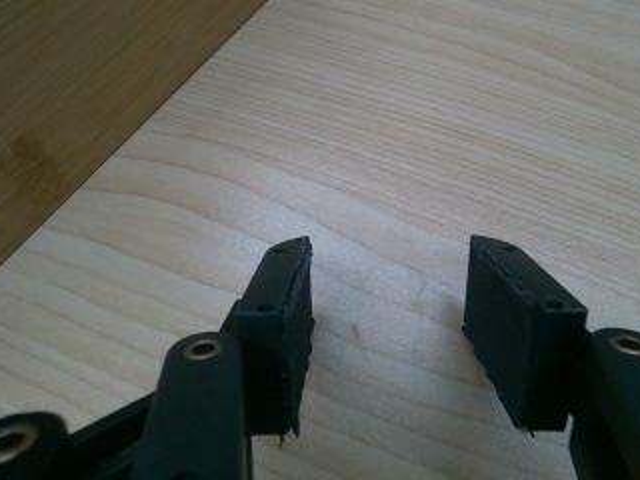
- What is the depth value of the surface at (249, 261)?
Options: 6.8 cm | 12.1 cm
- 12.1 cm
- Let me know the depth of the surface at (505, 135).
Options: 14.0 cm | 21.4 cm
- 14.0 cm
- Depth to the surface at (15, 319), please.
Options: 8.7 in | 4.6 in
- 4.6 in
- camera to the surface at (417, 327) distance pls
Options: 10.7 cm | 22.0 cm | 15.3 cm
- 10.7 cm
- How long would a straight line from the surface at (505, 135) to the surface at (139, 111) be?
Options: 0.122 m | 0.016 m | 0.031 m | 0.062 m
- 0.122 m
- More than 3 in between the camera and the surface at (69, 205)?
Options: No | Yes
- Yes
